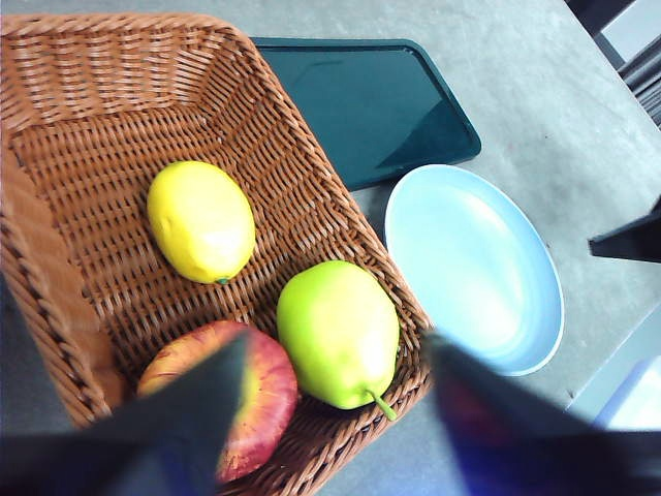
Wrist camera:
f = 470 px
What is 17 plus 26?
43

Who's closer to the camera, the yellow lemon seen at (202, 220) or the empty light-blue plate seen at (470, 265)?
the yellow lemon

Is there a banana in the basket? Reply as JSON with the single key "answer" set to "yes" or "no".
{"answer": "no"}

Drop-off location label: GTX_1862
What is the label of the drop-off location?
GTX_1862

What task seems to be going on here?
Picking up or sorting fruit

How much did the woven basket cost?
I can't tell the basket's price from the photo.

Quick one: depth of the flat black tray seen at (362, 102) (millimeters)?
462 mm

